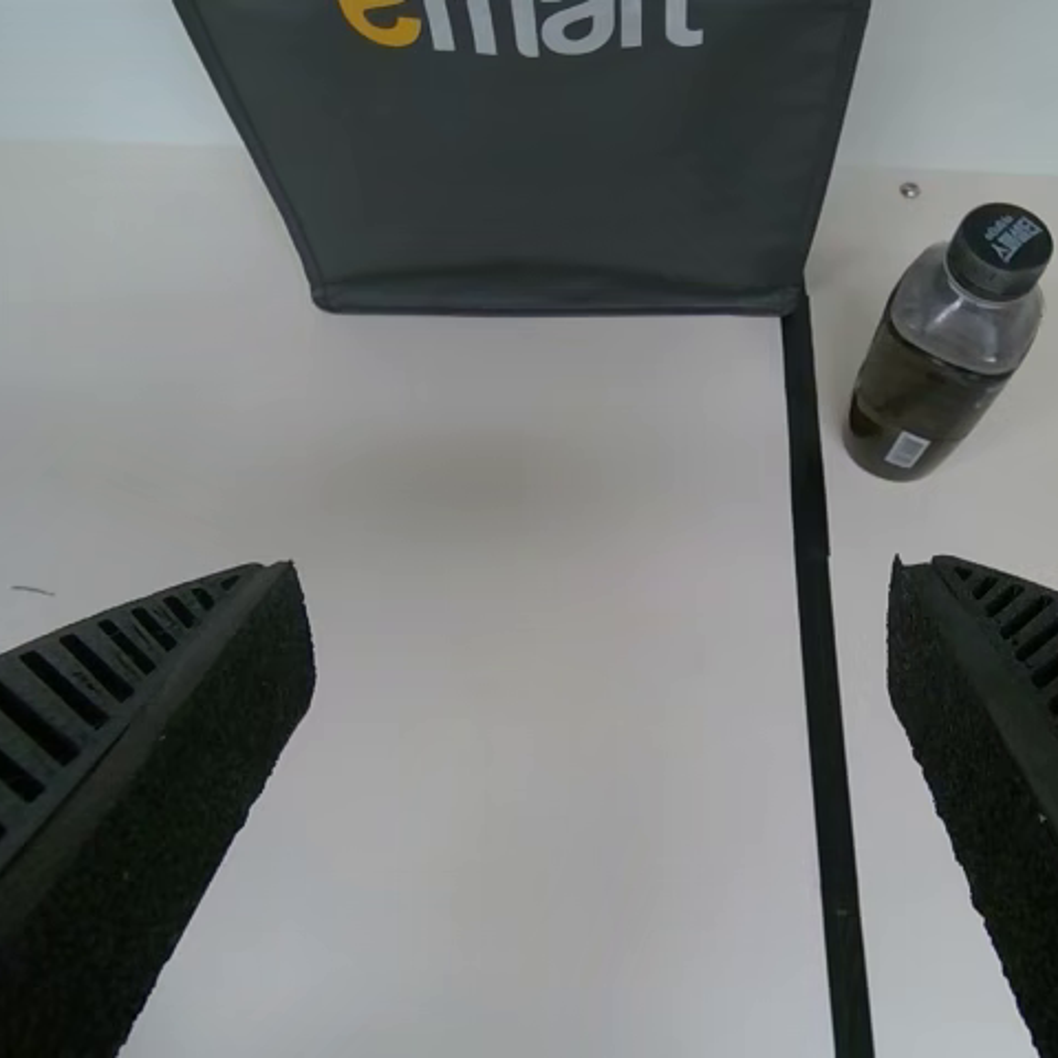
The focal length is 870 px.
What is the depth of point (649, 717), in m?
0.43
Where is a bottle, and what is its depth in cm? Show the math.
Pixel: (959, 320)
Opposite edges: (886, 310), (1013, 373)
Size in pixels = √((1013 - 886)² + (373 - 310)²) = 142 px
True size ≈ 6.3 cm
Depth = focal length · true size / size in pixels = 870 · 6.3 / 142 = 38.6 cm
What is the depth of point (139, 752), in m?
0.08
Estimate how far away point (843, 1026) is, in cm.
37.8
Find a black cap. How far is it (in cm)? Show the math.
Pixel: (999, 252)
Opposite edges: (957, 230), (1042, 273)
Size in pixels = √((1042 - 957)² + (273 - 230)²) = 95 px
True size ≈ 3.8 cm
Depth = focal length · true size / size in pixels = 870 · 3.8 / 95 = 34.8 cm
